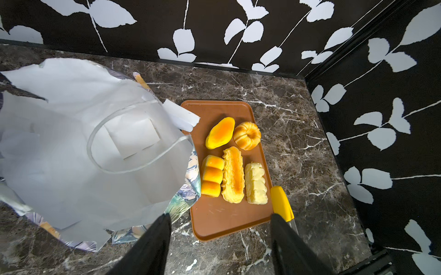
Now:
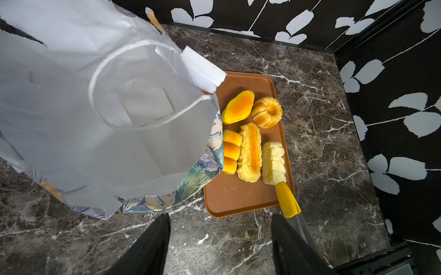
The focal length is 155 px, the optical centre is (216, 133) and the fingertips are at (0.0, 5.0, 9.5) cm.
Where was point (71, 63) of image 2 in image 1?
[68, 111]
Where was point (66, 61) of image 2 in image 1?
[63, 110]
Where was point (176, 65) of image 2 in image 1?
[159, 110]
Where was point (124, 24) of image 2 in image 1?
[115, 79]
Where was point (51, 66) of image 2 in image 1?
[50, 115]
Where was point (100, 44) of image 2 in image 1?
[93, 95]
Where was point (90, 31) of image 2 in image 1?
[85, 86]
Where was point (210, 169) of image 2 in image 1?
[189, 197]
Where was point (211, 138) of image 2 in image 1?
[188, 171]
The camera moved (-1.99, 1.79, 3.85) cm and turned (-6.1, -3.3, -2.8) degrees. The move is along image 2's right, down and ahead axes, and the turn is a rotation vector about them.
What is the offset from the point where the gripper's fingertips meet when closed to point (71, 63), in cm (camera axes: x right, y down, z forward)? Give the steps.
Match in image 1: (68, 111)
Lens distortion: small, but non-square pixels can throw off triangulation
Estimated depth: about 19.2 cm
Right of the camera: about -18.0 cm
Down from the camera: about -8.2 cm
From the fingertips = (right, down, depth) - fingertips = (-18.0, -8.2, 19.2) - (0.0, 5.0, 9.5) = (-18.0, -13.2, 9.7) cm
Would closing now pinch that exact spot? no
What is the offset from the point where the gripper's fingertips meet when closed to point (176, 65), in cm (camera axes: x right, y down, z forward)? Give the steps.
Match in image 1: (159, 110)
Lens distortion: small, but non-square pixels can throw off triangulation
Estimated depth: about 18.1 cm
Right of the camera: about -4.6 cm
Down from the camera: about -7.4 cm
From the fingertips = (right, down, depth) - fingertips = (-4.6, -7.4, 18.1) - (0.0, 5.0, 9.5) = (-4.6, -12.4, 8.6) cm
Would closing now pinch that exact spot? no
